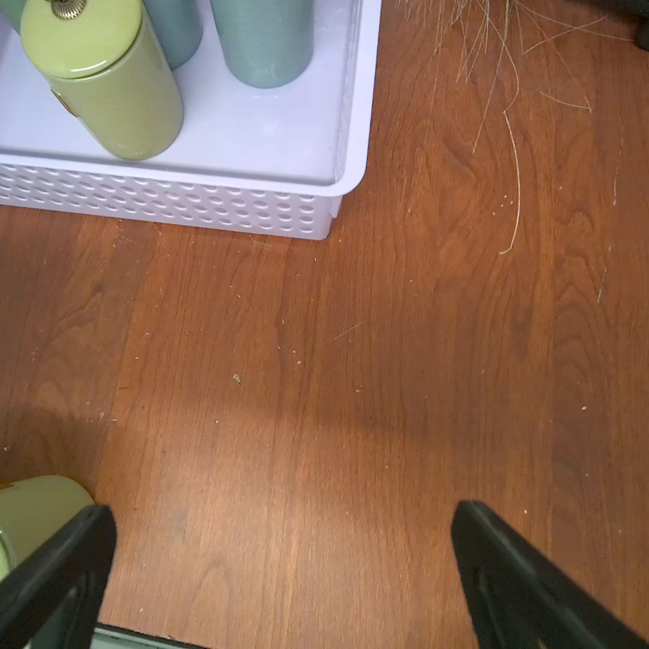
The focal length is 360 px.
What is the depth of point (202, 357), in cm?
26.5
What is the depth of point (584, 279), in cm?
26.2
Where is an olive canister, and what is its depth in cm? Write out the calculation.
Location: (88, 41)
Endpoints: (55, 93), (160, 47)
Apparent size = √((160 - 55)² + (93 - 47)²) = 115 px
Actual size ≈ 7.3 cm
Depth = focal length · actual size / apparent size = 360 · 7.3 / 115 = 22.9 cm
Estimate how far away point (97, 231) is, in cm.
28.8
